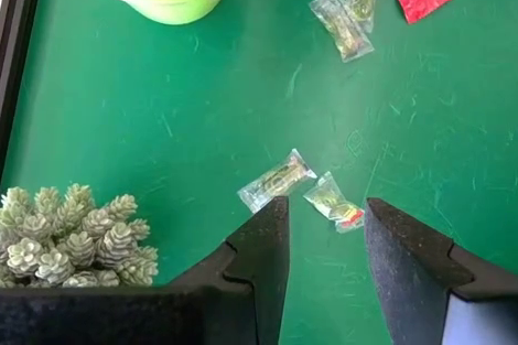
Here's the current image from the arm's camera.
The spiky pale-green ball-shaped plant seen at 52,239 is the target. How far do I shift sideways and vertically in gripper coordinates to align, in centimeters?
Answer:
left by 19.0 cm, down by 9.5 cm
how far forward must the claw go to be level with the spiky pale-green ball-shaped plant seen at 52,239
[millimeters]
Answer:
125 mm
